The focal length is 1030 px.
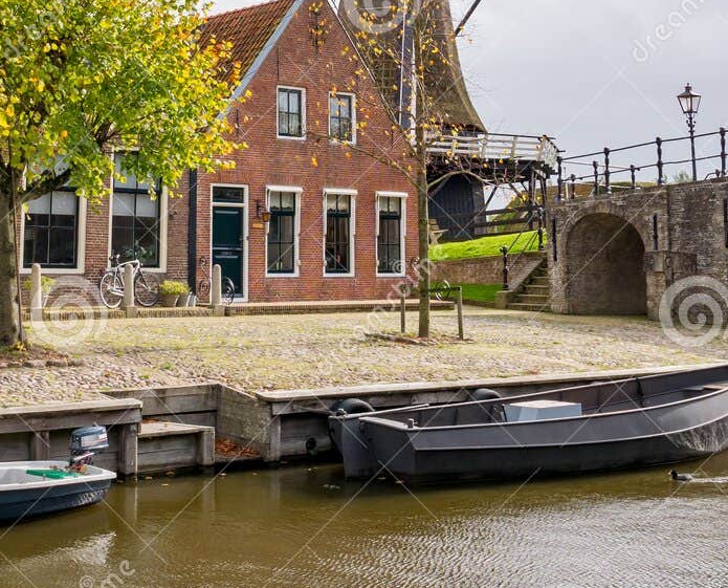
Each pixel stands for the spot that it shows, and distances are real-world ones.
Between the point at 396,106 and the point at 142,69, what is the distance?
16818 mm

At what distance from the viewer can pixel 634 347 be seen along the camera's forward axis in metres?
22.5

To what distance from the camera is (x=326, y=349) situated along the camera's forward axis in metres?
18.4

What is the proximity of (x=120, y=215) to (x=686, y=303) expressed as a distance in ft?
52.2

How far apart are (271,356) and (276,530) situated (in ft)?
20.3

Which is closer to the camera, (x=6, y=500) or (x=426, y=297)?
(x=6, y=500)

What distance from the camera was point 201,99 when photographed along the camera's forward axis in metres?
16.5

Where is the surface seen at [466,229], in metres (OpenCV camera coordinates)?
(3.52, -2.35, 36.99)

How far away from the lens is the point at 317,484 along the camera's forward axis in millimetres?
13092

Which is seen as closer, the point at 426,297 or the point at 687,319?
the point at 426,297

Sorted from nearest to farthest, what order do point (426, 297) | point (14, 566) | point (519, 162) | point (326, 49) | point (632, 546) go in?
point (14, 566) < point (632, 546) < point (426, 297) < point (326, 49) < point (519, 162)

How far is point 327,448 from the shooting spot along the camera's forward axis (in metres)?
14.4

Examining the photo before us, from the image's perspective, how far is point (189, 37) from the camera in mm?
16462

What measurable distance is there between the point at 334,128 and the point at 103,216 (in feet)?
24.3

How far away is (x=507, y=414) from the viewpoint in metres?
14.6

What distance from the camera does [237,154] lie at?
25.9m

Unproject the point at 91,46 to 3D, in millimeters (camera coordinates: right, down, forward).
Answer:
(-4052, -3680, 14760)

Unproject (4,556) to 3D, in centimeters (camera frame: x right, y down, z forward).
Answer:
(-334, 242, 954)

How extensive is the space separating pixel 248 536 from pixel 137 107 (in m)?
7.42

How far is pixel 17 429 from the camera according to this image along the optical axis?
11.7m

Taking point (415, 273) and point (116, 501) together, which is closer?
point (116, 501)

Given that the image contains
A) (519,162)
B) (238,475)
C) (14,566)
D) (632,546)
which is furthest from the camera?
(519,162)

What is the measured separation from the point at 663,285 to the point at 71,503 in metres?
22.9
